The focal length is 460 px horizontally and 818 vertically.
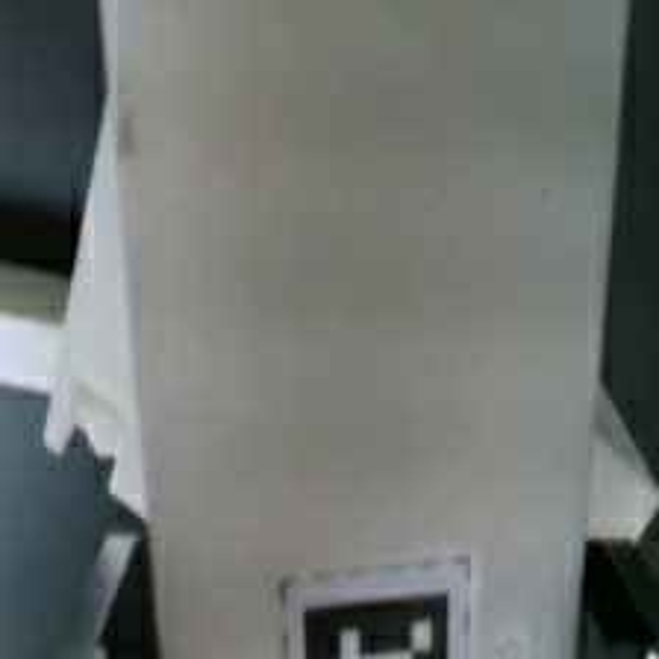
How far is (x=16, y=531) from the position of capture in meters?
0.272

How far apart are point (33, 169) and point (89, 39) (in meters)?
0.048

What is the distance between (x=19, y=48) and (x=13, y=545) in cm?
16.3

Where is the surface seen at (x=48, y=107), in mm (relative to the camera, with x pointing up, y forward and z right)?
(58, 220, -135)

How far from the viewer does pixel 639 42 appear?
20.4 centimetres

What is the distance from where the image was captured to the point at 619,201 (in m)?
0.221

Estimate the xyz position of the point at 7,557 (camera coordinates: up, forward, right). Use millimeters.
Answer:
(-78, 276, -194)

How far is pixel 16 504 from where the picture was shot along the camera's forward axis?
0.267 m

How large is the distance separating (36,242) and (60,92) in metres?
0.046

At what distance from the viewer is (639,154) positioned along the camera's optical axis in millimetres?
215

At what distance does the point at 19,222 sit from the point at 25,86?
3.8 cm

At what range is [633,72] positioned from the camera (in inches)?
8.13

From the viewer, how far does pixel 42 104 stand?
0.721 feet

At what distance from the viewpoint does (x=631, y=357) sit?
24.0 cm

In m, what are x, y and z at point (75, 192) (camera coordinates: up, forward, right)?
(0.036, 0.228, -0.127)

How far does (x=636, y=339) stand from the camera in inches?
9.35
